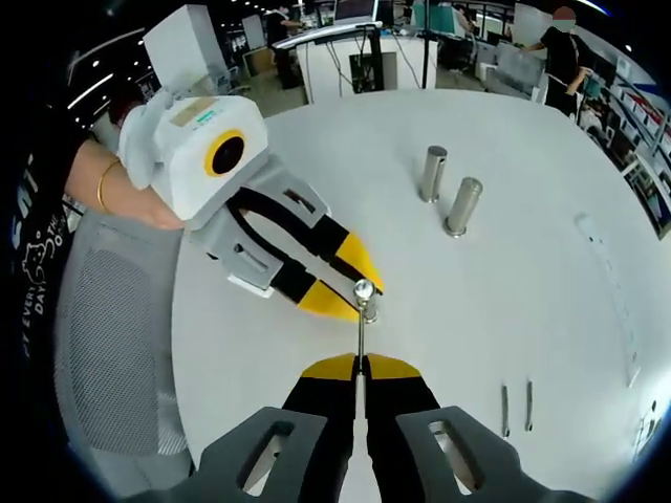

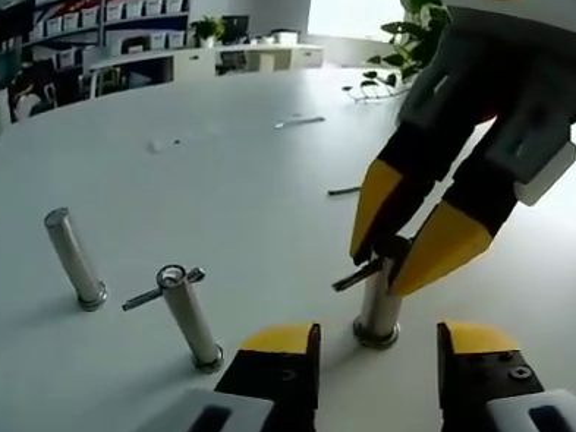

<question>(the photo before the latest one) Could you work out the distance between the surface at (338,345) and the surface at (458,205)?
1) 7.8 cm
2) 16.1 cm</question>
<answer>2)</answer>
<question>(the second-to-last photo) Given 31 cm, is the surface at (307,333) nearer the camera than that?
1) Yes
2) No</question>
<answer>1)</answer>
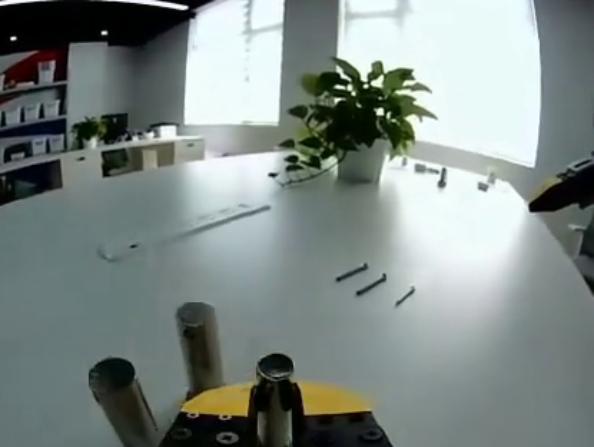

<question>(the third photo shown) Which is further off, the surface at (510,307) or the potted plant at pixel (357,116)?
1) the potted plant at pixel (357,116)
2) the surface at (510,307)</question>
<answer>1)</answer>
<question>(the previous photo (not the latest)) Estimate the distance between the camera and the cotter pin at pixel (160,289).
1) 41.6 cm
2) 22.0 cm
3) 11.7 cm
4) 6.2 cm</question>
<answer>3)</answer>
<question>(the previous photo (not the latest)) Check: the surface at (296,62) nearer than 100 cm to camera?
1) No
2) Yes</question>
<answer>1)</answer>
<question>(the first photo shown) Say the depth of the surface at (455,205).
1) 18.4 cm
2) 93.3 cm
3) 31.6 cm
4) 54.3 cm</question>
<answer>1)</answer>
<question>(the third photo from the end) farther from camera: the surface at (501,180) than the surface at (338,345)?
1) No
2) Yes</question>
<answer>2)</answer>
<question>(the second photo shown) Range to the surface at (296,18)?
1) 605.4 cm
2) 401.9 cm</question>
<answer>2)</answer>
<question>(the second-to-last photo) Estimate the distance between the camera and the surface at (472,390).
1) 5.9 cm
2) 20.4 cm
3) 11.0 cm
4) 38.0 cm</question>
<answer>1)</answer>
